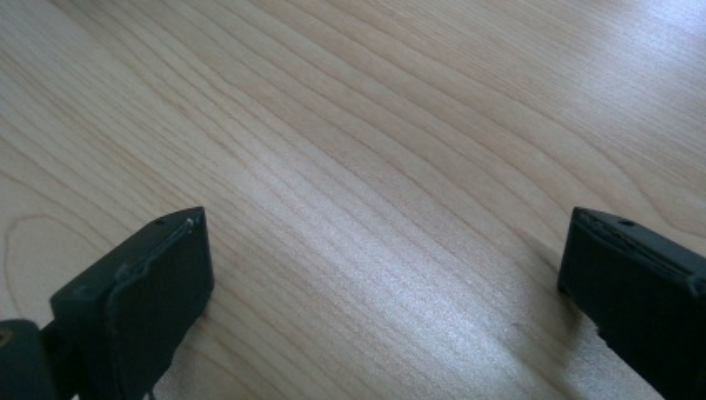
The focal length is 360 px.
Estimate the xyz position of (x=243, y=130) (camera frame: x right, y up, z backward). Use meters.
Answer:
(-0.036, 0.023, -0.121)

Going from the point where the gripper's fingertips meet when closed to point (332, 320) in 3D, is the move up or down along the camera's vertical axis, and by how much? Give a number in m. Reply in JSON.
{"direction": "down", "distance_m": 0.025}

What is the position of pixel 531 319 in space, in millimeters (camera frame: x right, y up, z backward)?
(47, -31, -93)

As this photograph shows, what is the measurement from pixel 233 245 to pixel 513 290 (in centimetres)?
7.8

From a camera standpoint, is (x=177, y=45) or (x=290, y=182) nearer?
(x=290, y=182)

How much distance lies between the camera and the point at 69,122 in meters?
0.12

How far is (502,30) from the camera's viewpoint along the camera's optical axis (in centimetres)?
14.1

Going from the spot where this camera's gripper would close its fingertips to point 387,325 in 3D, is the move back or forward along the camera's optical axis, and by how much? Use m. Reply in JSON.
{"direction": "back", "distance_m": 0.019}

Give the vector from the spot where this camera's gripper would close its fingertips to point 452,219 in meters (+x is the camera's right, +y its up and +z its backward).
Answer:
(0.020, 0.001, 0.006)

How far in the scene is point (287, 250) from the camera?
0.10 m

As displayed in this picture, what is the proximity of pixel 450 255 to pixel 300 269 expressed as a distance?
0.137 ft

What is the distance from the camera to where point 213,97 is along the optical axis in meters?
0.13

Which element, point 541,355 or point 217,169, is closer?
point 541,355

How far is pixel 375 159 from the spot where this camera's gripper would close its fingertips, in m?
0.02

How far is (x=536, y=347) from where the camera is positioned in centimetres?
9.0

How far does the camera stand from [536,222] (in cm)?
10.5

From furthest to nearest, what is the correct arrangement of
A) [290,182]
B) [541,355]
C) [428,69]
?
[428,69] > [290,182] > [541,355]

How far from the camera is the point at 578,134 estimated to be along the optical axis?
0.12 m

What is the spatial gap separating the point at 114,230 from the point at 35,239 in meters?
0.02

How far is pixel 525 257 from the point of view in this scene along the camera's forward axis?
0.10 m

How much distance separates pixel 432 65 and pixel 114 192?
0.377ft

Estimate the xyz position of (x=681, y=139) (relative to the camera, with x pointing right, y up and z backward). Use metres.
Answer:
(0.108, 0.020, -0.118)

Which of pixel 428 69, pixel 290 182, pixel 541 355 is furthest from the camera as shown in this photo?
pixel 428 69

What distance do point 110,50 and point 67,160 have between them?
0.05 meters

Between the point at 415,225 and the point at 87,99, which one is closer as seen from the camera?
the point at 415,225

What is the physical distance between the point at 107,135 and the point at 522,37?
0.507ft

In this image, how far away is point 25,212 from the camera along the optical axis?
108 mm
